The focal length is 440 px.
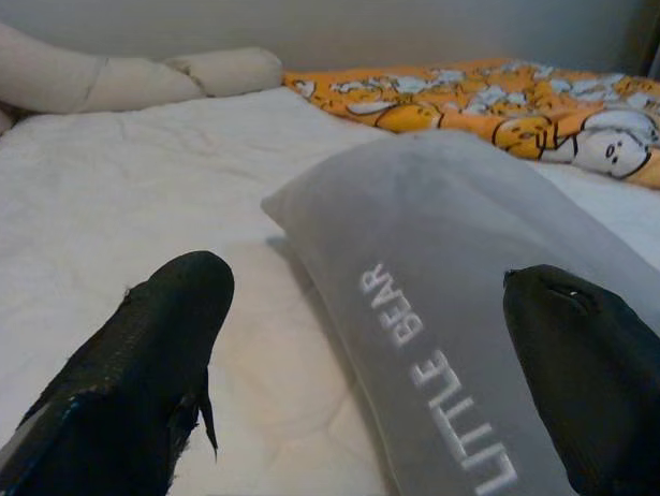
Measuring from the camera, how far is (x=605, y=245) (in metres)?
0.289

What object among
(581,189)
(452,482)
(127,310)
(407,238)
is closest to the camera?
(127,310)

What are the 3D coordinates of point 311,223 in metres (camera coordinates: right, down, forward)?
(-0.016, -0.021, 0.392)

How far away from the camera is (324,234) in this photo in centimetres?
36.9

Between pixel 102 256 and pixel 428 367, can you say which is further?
pixel 102 256

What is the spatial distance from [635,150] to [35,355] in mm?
810

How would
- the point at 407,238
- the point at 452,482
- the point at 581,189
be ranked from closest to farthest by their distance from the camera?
the point at 452,482 < the point at 407,238 < the point at 581,189

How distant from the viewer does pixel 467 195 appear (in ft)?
1.055

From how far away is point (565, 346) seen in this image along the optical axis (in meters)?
0.078

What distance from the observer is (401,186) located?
345 mm

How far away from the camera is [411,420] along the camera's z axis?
0.241 m

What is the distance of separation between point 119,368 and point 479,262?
0.808 ft

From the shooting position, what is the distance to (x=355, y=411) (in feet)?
1.114

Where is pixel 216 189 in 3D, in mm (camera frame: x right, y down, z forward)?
(-178, -91, 686)

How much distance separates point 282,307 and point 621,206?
497mm

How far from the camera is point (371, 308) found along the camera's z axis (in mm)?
292

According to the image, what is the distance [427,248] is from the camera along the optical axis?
11.62 inches

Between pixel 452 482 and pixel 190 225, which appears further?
pixel 190 225

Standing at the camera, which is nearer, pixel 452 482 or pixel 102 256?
pixel 452 482

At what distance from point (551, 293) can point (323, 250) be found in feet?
0.929

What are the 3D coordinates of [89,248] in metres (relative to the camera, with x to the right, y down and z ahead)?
(-0.297, 0.001, 0.541)

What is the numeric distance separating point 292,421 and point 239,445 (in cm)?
4.1

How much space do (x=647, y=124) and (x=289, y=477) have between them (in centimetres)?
75.2
